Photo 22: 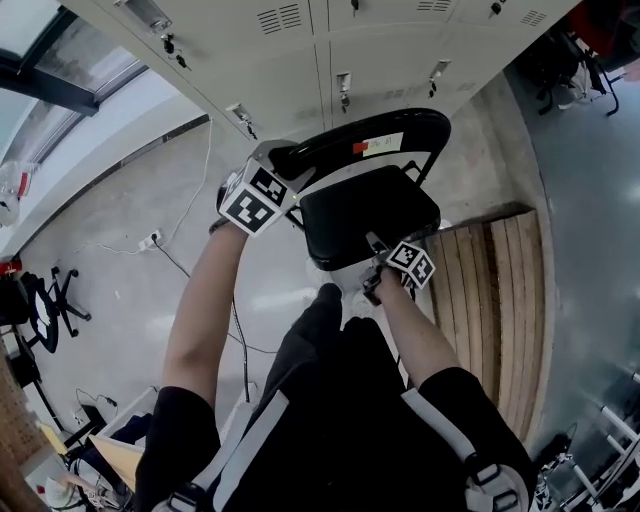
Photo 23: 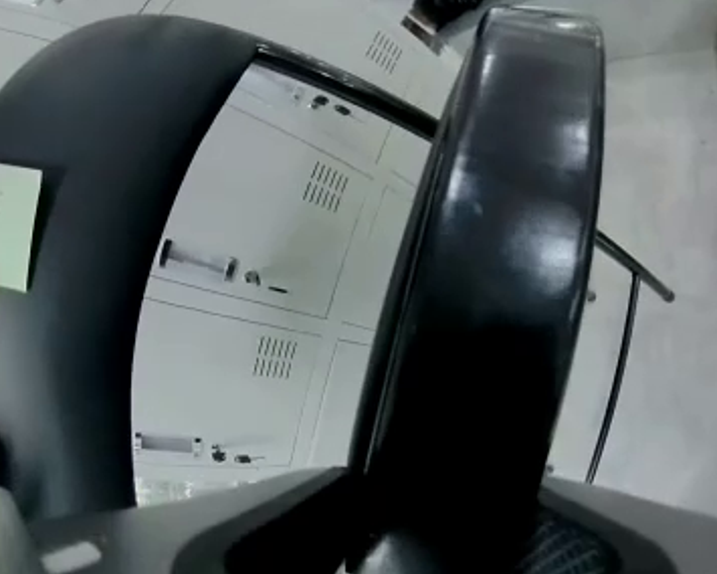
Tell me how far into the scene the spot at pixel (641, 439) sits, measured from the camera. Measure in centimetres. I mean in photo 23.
39.9 cm
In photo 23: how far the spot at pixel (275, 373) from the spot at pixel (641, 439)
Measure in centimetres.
72.4 cm
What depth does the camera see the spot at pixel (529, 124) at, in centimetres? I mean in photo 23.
7.7 cm
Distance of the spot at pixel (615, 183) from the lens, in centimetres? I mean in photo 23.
59.8 cm
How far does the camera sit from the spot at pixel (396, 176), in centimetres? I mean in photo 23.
55.7 cm
